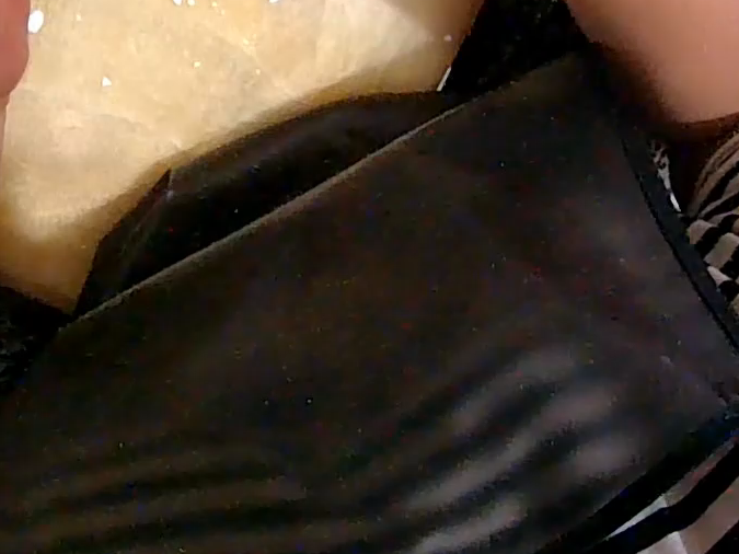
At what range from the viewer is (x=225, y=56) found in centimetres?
30.3

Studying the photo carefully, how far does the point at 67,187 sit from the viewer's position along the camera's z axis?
30.9 centimetres

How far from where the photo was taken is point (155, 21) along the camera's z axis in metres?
0.283

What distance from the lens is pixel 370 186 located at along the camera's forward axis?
245 mm

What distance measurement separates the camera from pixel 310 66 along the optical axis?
1.045ft

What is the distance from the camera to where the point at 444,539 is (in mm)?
189
